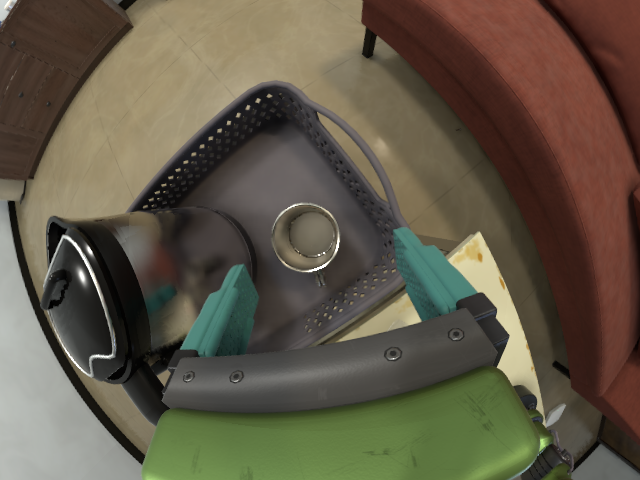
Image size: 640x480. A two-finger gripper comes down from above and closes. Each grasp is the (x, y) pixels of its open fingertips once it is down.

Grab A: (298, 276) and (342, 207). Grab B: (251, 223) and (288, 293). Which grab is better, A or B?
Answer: A

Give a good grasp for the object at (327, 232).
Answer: [[294, 202], [330, 265]]

